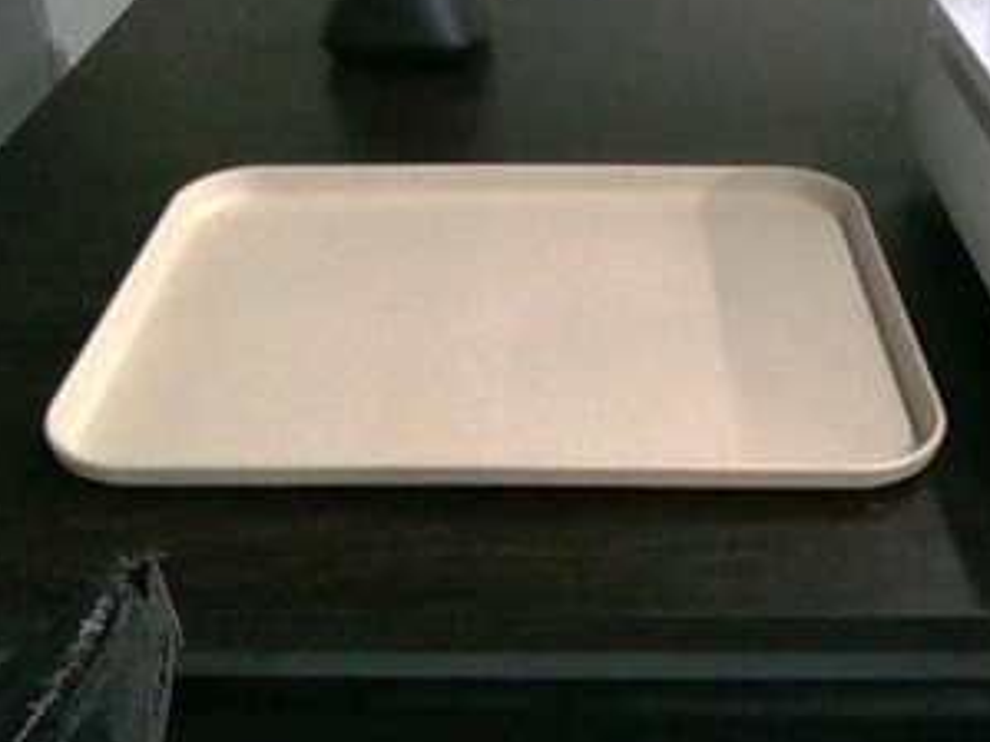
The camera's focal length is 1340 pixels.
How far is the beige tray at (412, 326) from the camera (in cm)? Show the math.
Real size: about 30.0 cm
Opposite edges: (97, 326), (908, 326)
Size in the image = 908 - 97 = 811 px
Distance = focal length * real size / size in the image = 1340 * 30.0 / 811 = 49.6 cm
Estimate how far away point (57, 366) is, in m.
0.493
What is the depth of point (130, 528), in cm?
41.5
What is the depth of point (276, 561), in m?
0.404
